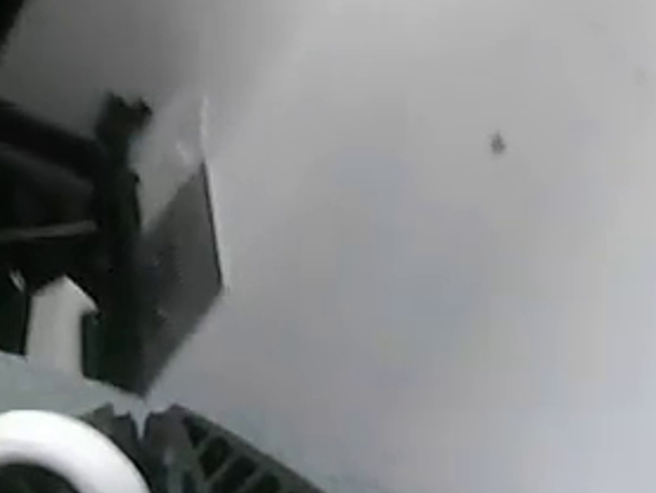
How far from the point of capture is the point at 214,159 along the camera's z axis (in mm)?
1300

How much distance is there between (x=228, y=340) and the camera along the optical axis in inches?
44.48

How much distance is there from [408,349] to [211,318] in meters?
0.371

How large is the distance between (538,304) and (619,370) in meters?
0.090

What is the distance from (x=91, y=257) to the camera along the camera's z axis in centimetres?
147.9

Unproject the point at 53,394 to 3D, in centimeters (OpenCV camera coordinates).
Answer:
(-14.5, 7.9, 55.9)

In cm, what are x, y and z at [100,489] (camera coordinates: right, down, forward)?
(-2.5, 2.6, 11.5)

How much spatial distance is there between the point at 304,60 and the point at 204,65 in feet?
0.903

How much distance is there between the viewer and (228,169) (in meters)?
1.259

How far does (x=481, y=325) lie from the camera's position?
31.38 inches

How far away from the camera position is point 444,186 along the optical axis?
0.887m

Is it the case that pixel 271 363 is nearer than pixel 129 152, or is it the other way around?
pixel 271 363

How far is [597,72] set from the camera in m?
0.771

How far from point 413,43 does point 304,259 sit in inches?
8.94

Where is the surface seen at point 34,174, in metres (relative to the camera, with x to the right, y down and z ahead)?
(-0.454, -0.112, 1.628)

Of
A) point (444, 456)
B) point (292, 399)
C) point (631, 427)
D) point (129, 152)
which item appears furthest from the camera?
point (129, 152)

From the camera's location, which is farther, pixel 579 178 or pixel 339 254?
pixel 339 254

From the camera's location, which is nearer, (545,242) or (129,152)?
(545,242)

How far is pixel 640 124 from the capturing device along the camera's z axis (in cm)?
72.2

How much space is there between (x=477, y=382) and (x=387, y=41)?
1.283 ft

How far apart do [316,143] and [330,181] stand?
64 mm

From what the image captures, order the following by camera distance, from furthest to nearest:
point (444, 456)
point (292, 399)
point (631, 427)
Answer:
point (292, 399) > point (444, 456) > point (631, 427)

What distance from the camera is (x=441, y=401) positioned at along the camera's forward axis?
807 millimetres
